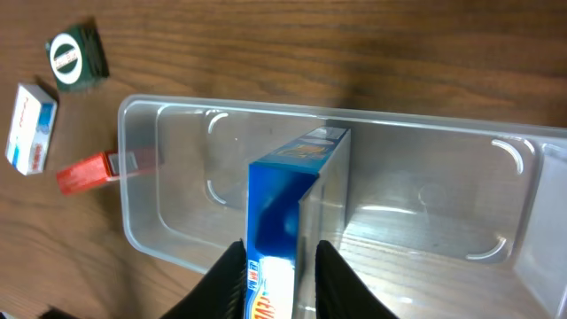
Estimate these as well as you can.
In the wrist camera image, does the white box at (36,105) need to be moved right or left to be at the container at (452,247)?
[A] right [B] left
A
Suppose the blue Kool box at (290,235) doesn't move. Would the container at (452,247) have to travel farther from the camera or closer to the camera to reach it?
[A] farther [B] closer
B
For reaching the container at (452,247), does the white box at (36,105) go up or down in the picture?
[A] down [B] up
A
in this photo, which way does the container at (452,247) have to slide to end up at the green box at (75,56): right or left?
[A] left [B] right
A
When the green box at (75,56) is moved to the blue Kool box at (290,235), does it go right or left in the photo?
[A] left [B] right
B
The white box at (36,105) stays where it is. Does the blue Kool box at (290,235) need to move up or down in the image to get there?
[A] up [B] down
A
